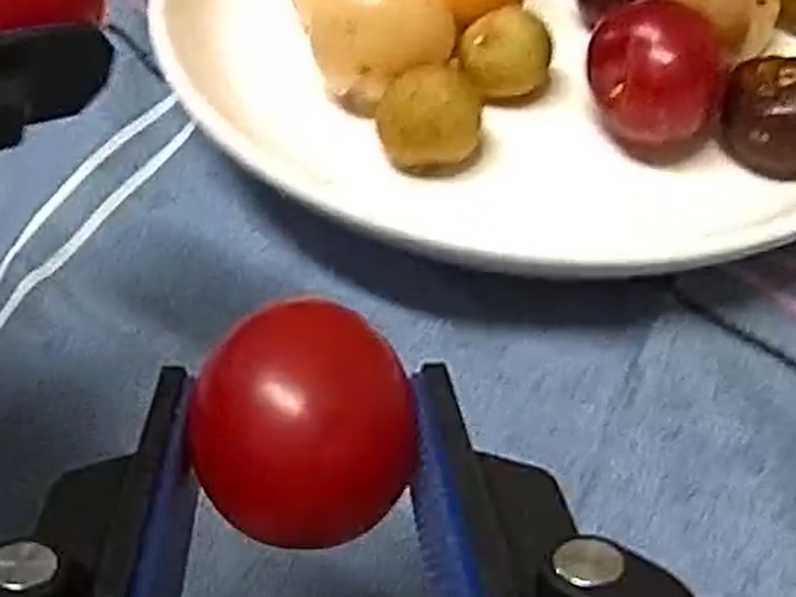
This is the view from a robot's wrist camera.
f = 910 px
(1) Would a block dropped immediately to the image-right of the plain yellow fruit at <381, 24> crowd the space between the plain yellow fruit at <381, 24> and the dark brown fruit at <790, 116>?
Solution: Yes.
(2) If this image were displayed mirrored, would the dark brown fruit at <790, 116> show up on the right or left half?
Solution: Left.
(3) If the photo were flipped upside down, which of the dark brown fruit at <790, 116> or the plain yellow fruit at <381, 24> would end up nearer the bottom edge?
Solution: The plain yellow fruit.
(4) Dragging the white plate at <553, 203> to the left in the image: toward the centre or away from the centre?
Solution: Toward the centre.
